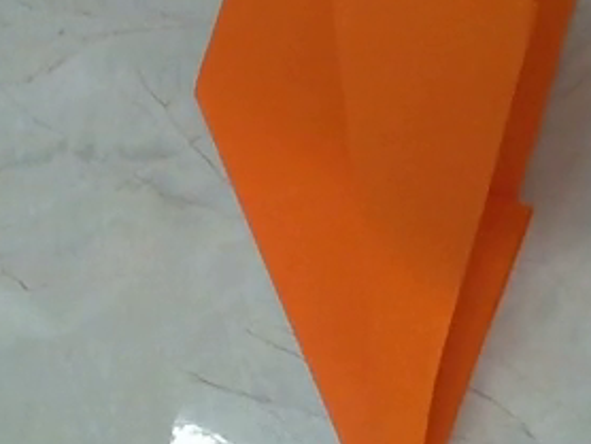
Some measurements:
What is the depth value of the spot at pixel <334, 313>?
Answer:
Roughly 21.1 centimeters
From the camera, how far is the spot at pixel <15, 154>?
Answer:
Roughly 26.8 centimeters
What is the depth value of the spot at pixel <103, 215>?
Answer:
Roughly 25.0 centimeters
Tell me the distance from the viewpoint to the spot at pixel <56, 173>.
Answer:
Roughly 25.9 centimeters
Please tell me the depth of the spot at pixel <266, 181> as seen from the camera.
Answer:
Roughly 22.3 centimeters
Note to self: check how much farther the spot at pixel <79, 387> is from the camera than the spot at pixel <581, 364>.
Answer:
Roughly 6.4 centimeters
